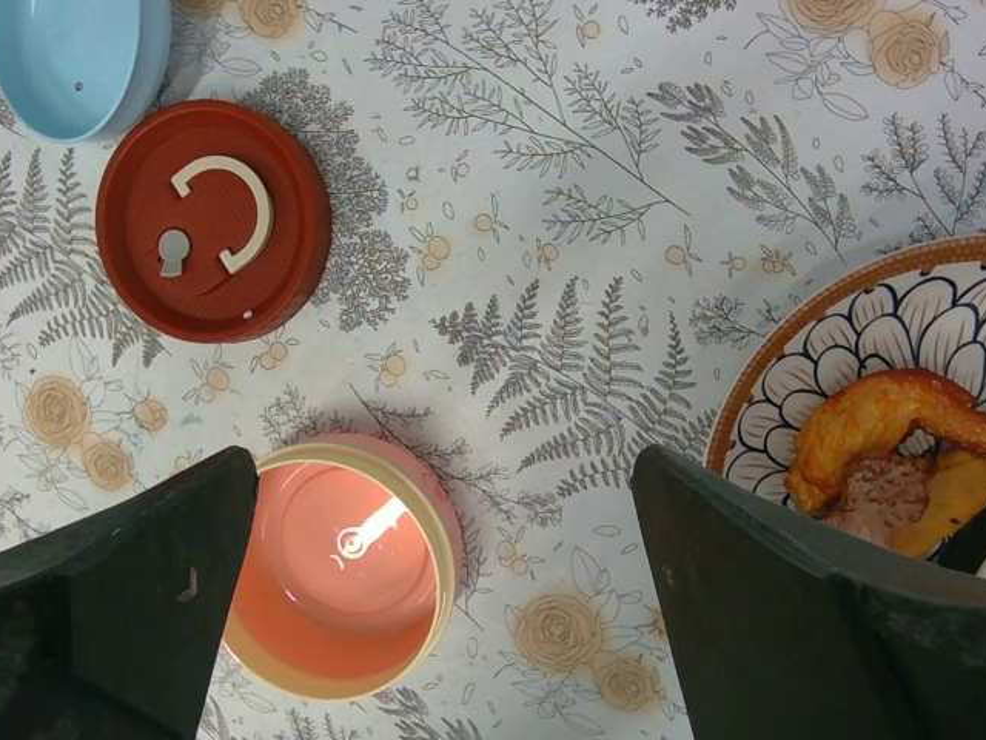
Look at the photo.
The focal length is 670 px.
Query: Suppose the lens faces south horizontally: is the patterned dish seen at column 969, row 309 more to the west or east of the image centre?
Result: West
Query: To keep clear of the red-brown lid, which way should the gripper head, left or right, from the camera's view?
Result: Right
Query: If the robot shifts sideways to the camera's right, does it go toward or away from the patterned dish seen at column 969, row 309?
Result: Toward
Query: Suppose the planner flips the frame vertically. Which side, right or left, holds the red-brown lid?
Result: Left
